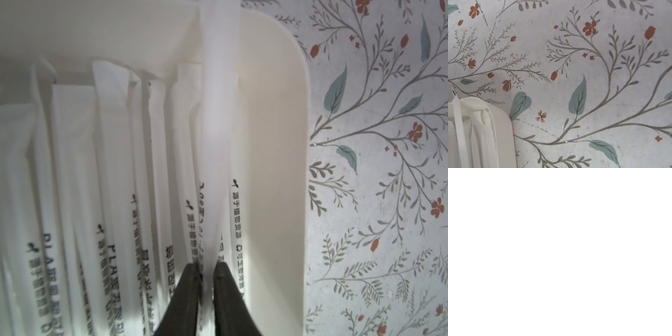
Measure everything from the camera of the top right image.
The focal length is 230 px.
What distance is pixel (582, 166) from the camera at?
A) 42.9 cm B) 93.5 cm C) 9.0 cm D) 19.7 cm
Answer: D
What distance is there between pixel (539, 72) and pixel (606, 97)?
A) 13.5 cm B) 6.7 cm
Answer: B
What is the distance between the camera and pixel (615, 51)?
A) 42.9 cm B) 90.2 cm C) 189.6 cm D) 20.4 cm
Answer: D
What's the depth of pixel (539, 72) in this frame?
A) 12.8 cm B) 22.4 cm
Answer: B
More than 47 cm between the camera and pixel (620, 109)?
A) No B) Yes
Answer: A
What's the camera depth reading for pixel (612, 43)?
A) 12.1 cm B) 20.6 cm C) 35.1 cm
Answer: B
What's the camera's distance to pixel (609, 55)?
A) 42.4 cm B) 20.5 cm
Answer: B
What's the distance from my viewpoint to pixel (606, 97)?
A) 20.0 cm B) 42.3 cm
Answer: A
